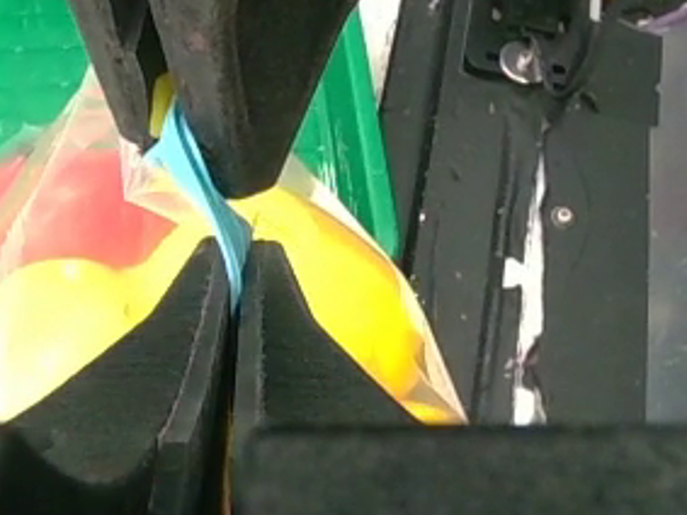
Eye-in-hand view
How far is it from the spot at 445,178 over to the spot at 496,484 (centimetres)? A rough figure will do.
Approx. 50cm.
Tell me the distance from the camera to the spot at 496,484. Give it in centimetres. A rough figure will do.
Approx. 3cm.
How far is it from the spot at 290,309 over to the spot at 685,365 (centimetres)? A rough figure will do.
Approx. 42cm.
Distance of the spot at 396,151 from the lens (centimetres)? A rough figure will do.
Approx. 53cm.
